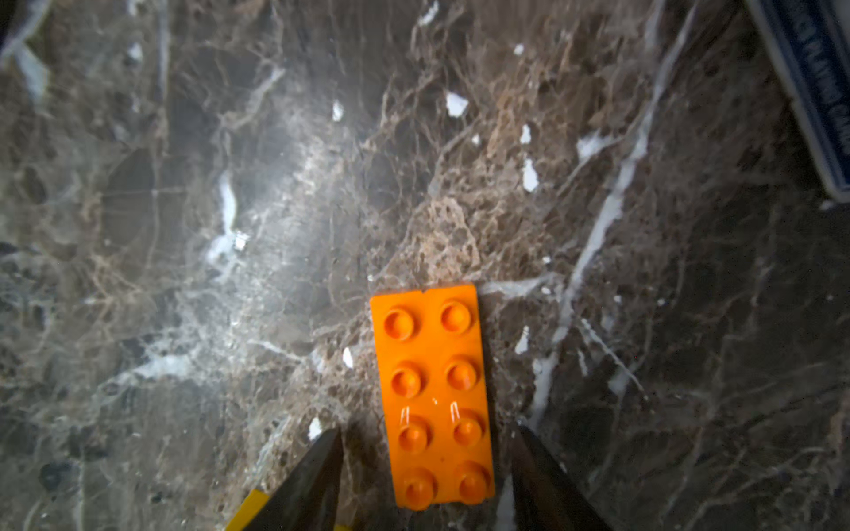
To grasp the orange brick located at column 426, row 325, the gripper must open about 31 millimetres.
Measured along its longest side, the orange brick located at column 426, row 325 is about 62 millimetres.
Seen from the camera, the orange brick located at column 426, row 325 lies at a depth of 88 millimetres.
